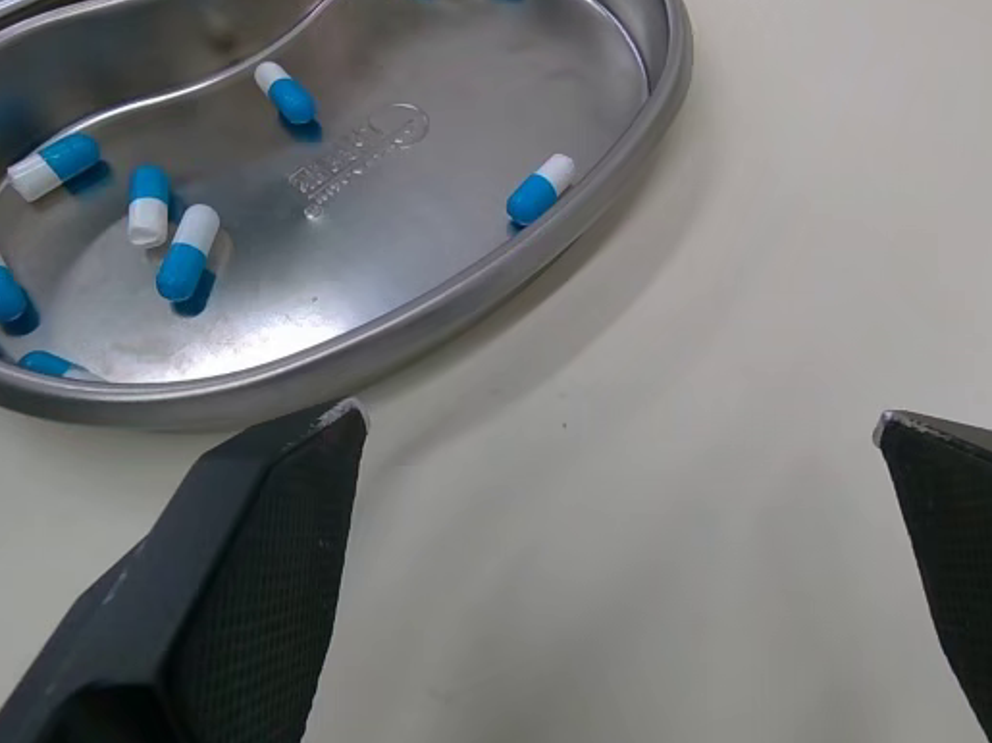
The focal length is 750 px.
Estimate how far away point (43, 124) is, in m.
0.17
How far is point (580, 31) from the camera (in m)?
0.20
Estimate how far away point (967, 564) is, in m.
0.08
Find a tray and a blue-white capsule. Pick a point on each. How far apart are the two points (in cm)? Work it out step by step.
Tray: at (368, 230), depth ≈ 16.8 cm
Blue-white capsule: at (70, 156), depth ≈ 16.6 cm
Gap in the image plane ≈ 6.8 cm
Depth gap = 16.8 - 16.6 = 0.2 cm
Straight-line distance = sqrt(gap in the image plane^2 + depth gap^2) = sqrt(6.8^2 + 0.2^2) = 6.8 cm
